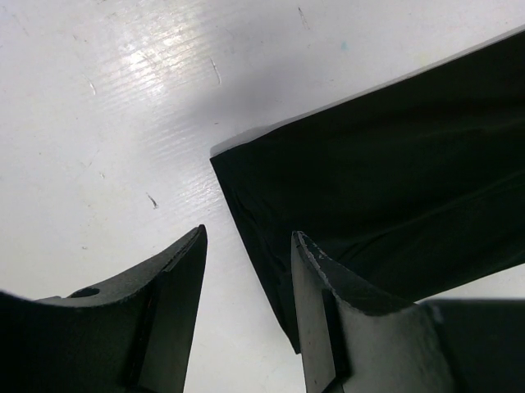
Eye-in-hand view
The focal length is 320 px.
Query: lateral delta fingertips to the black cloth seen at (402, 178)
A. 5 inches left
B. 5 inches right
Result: B
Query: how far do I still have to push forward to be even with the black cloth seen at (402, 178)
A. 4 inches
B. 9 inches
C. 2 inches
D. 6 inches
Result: A
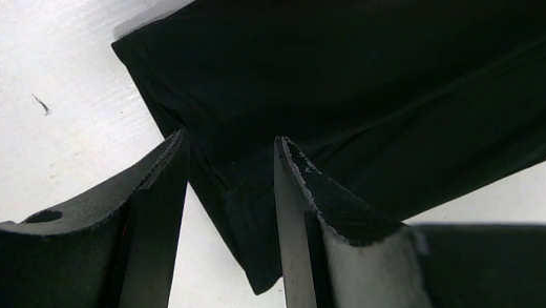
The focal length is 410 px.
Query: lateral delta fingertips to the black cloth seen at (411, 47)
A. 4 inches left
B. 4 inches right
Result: B
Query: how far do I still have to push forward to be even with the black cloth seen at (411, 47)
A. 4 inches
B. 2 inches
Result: A
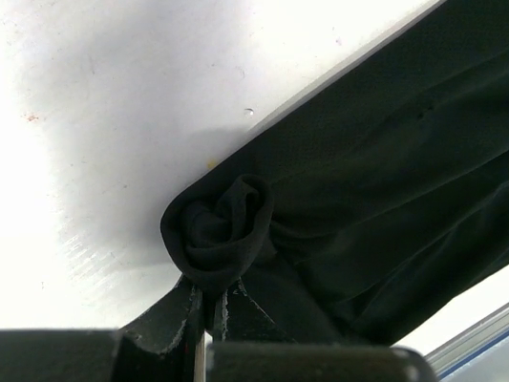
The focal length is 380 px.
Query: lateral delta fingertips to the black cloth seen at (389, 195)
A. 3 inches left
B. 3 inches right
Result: B
